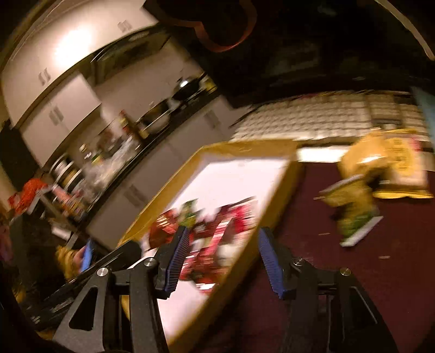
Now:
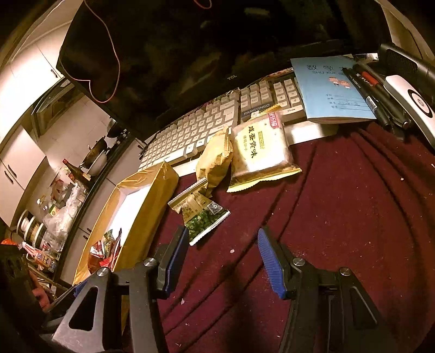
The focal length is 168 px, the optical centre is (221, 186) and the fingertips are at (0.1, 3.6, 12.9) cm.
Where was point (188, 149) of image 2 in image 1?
[319, 134]
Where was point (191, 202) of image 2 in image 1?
[359, 198]
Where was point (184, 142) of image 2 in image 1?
[310, 125]
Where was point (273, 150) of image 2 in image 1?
[416, 170]
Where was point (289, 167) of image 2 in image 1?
[425, 190]
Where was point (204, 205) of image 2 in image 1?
[369, 205]
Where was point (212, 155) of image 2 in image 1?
[372, 154]
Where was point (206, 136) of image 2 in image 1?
[341, 128]
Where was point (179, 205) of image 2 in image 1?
[335, 196]
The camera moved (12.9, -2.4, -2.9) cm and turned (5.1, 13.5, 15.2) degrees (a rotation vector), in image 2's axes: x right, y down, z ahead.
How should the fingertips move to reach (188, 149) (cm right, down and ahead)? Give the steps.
In image 1: (319, 134)
Lens distortion: too large to triangulate
Depth by eye ≈ 28.0 cm
Right of the camera ≈ -5.8 cm
Down from the camera ≈ -6.4 cm
Offset = (right, down, depth) - fingertips = (-5.8, -6.4, 28.0) - (0.1, 3.6, 12.9) = (-5.9, -10.0, 15.1) cm
Between the fingers? no
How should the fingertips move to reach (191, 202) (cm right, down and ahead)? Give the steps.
In image 1: (359, 198)
Lens distortion: too large to triangulate
Depth by eye ≈ 16.8 cm
Right of the camera = (x - centre x) * depth / focal length = (191 - 221) * 16.8 / 168 = -3.0 cm
Down from the camera = (y - centre y) * depth / focal length = (202 - 186) * 16.8 / 168 = 1.6 cm
Offset = (right, down, depth) - fingertips = (-3.0, 1.6, 16.8) - (0.1, 3.6, 12.9) = (-3.1, -2.0, 3.9) cm
Between the fingers? no
